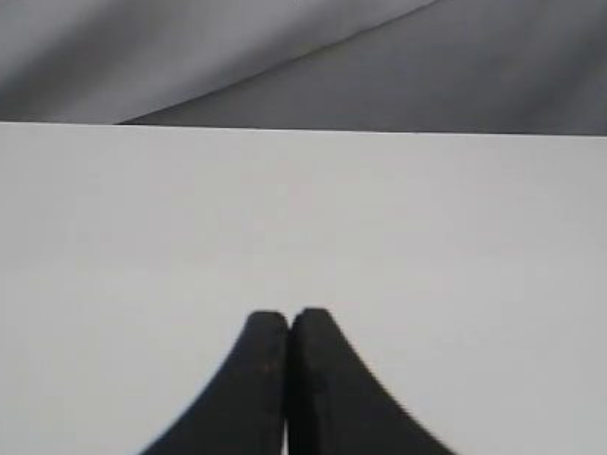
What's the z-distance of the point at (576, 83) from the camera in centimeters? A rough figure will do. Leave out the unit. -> 106
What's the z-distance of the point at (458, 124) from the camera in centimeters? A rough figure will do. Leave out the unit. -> 106
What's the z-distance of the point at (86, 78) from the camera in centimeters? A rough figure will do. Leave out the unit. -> 91
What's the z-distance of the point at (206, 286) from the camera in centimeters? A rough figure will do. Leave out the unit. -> 48
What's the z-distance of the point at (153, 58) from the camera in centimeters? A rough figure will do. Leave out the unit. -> 91
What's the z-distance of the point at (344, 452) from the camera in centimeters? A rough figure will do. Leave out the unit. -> 8
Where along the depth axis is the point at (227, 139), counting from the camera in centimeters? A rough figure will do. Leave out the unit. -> 68
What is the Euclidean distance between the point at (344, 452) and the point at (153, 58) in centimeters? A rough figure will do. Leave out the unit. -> 89
